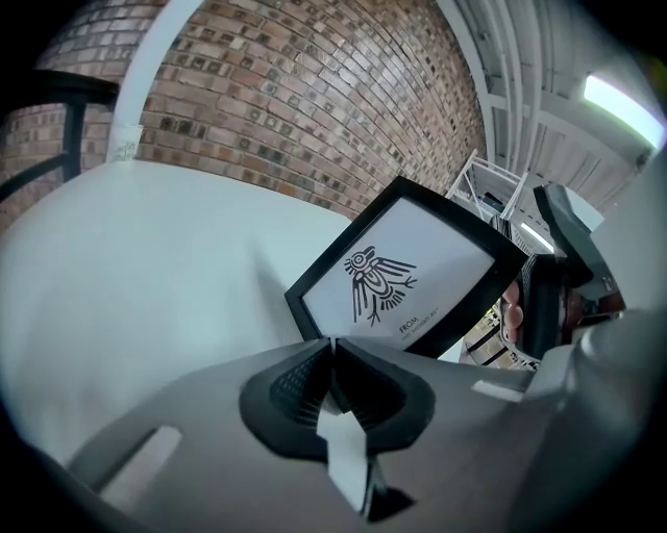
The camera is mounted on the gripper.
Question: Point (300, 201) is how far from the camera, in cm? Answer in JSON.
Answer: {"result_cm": 51.1}

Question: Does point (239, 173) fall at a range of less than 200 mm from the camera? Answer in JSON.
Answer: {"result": false}

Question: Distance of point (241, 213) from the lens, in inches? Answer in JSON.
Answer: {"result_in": 9.6}

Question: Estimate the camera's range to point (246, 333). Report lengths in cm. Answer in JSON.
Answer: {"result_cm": 11.3}

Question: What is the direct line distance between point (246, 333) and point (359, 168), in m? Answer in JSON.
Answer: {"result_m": 0.939}

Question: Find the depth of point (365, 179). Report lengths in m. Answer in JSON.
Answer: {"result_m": 0.876}

